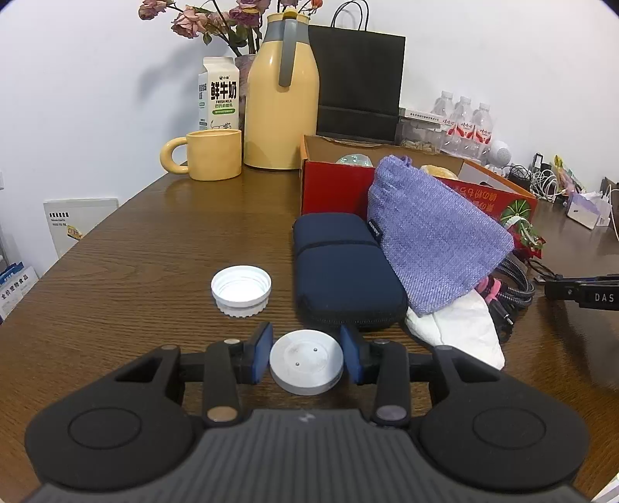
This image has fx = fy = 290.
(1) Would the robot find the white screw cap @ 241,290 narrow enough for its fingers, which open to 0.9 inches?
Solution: Nope.
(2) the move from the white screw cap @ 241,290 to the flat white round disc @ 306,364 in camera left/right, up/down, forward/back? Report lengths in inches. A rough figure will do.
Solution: 2 to the right, 1 down, 2 back
